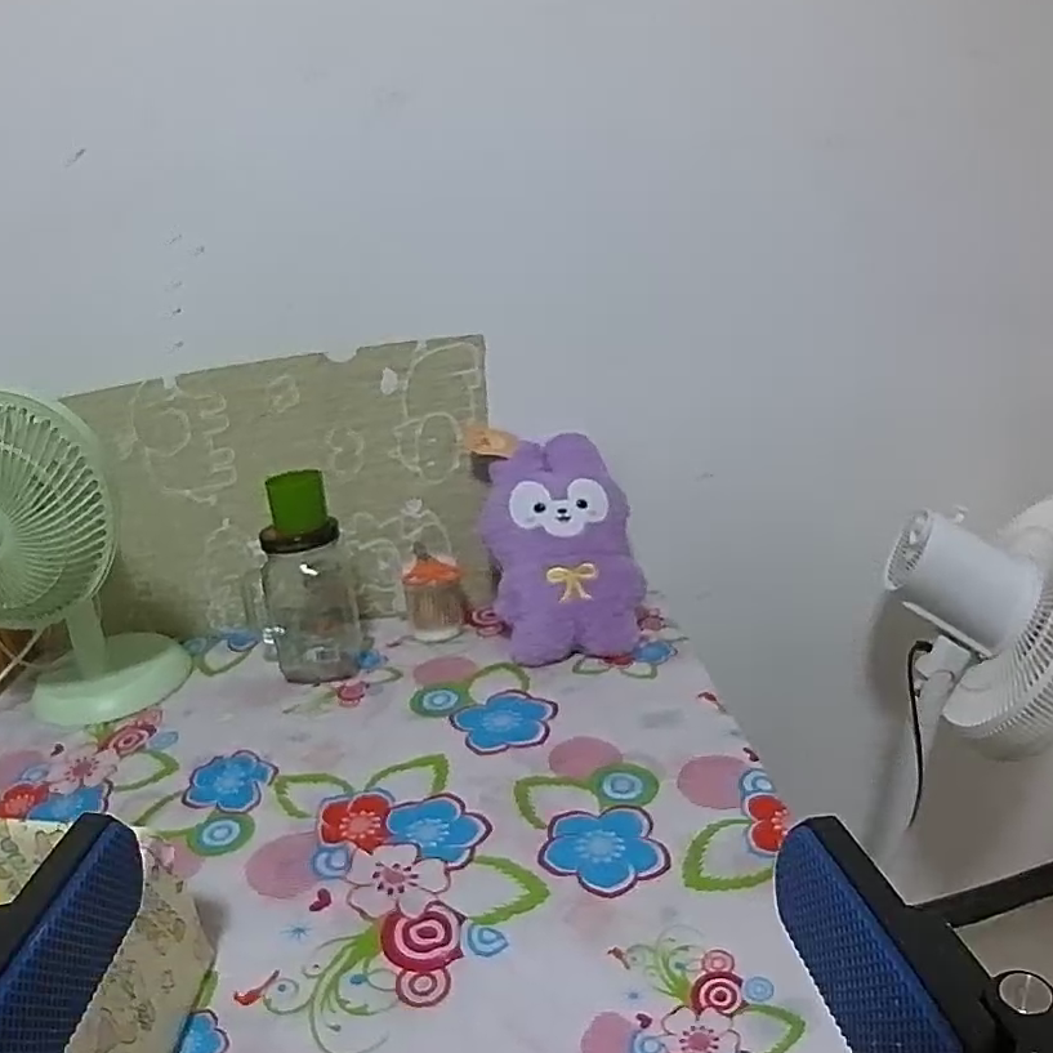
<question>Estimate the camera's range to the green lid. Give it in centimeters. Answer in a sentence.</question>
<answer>Along the camera's viewing axis, the green lid is 67.1 cm out.</answer>
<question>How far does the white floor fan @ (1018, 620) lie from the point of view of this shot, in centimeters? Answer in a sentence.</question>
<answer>From the lens, the white floor fan @ (1018, 620) is about 64.3 cm away.</answer>
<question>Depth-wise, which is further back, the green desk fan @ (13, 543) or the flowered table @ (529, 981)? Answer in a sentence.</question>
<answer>Of the two, the green desk fan @ (13, 543) and the flowered table, the farther is the green desk fan.</answer>
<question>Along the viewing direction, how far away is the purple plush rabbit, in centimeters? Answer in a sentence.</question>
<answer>Looking through the camera, the purple plush rabbit is about 69.6 cm away.</answer>
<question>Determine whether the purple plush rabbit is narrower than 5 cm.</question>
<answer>No</answer>
